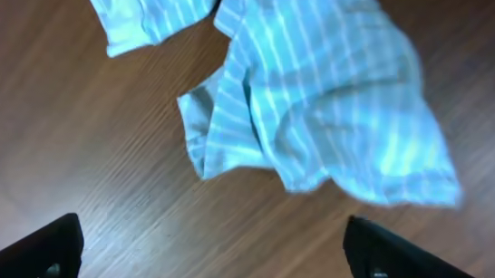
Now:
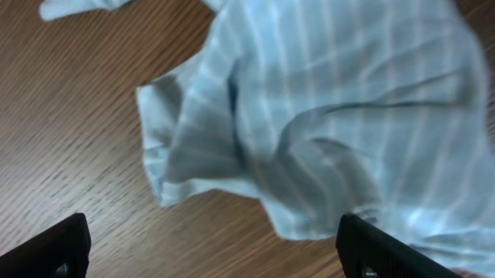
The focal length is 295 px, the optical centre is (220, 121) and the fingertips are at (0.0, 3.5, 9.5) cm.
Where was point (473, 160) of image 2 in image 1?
[416, 116]
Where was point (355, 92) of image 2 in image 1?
[330, 80]
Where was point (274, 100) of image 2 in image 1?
[276, 93]
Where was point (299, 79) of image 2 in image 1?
[291, 76]
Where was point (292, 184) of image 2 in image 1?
[293, 152]
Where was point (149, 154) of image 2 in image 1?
[190, 143]
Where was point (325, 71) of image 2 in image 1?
[308, 68]
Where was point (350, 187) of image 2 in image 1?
[335, 149]
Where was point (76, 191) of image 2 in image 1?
[136, 182]
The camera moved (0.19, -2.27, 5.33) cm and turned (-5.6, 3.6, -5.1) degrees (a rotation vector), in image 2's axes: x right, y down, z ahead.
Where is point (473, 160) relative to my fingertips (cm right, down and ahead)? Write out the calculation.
Match in image 1: (416, 116)
Lens distortion: small
Corrected for the turn = (416, 116) rotated by (5.6, -3.6, 5.1) degrees = (392, 104)
Shift in x = 392 - 473 = -81 px
Pixels from centre = 392 - 220 = 172 px
Depth = (focal length × move right - pixels from centre × move ahead) / shift = (295 × 0.19 - 172 × 5.33) / (-81) = (56.05 - 916.76) / (-81) = -860.71 / (-81) = 10.6 cm
Right of the camera = (x - centre x) × depth / focal length = (473 - 220) × 10.6 / 295 = 9.1 cm
Down from the camera = (y - centre y) × depth / focal length = (160 - 121) × 10.6 / 295 = 1.4 cm
Offset = (right, down, depth) - fingertips = (9.1, 1.4, 10.6) - (0.0, 3.5, 9.5) = (9.1, -2.1, 1.1) cm
Would closing now pinch that exact spot? no
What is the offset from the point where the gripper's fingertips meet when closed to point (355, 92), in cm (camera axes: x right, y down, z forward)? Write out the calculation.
Match in image 1: (330, 80)
Lens distortion: small
Corrected for the turn = (330, 80) rotated by (5.6, -3.6, 5.1) degrees = (315, 61)
Shift in x = 315 - 355 = -40 px
Pixels from centre = 315 - 220 = 95 px
Depth = (focal length × move right - pixels from centre × move ahead) / shift = (295 × 0.19 - 95 × 5.33) / (-40) = (56.05 - 506.35) / (-40) = -450.3 / (-40) = 11.3 cm
Right of the camera = (x - centre x) × depth / focal length = (355 - 220) × 11.3 / 295 = 5.2 cm
Down from the camera = (y - centre y) × depth / focal length = (92 - 121) × 11.3 / 295 = -1.1 cm
Offset = (right, down, depth) - fingertips = (5.2, -1.1, 11.3) - (0.0, 3.5, 9.5) = (5.2, -4.6, 1.8) cm
Would closing now pinch that exact spot? no
